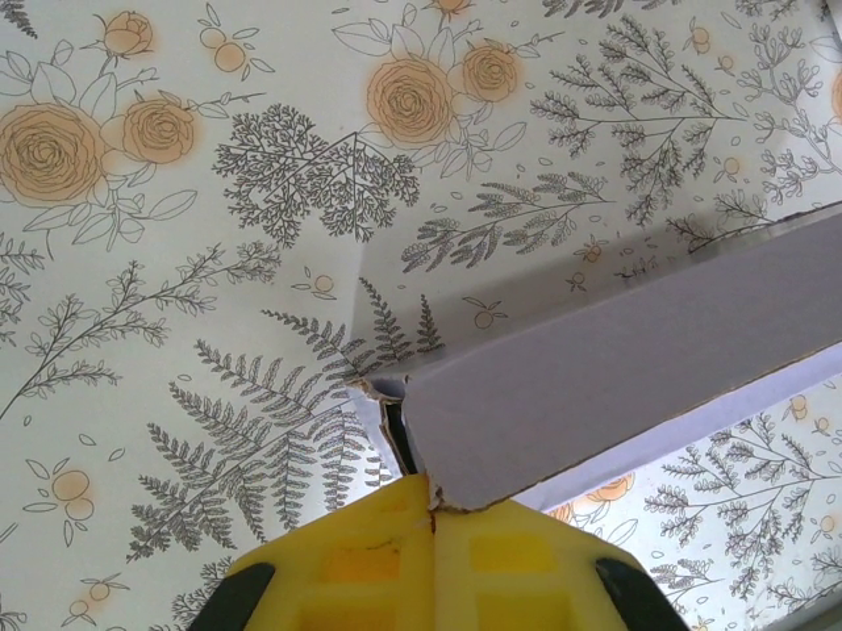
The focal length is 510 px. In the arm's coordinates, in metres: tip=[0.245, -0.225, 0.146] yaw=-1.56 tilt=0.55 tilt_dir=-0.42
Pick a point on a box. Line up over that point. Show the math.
Box: at (545, 410)
Spot straight below the gripper: (357, 411)
Error right in the image ≈ 0.017 m
Error up in the image ≈ 0.018 m
Image right, in the arm's axes = (cos(yaw), sin(yaw)) = (cos(-1.56), sin(-1.56)) = (0.011, -1.000)
Image up, in the arm's axes = (-sin(yaw), cos(yaw)) = (1.000, 0.011)
Move = error right × image right + error up × image up = 0.017 × (0.011, -1.000) + 0.018 × (1.000, 0.011) = (0.018, -0.017) m
Goal = tip + move = (0.245, -0.225) + (0.018, -0.017) = (0.263, -0.242) m
Length of the move = √(0.018² + (-0.017)²) = 0.025 m
Lined up already (within 0.02 m)? 0.025 ≥ 0.02, so no
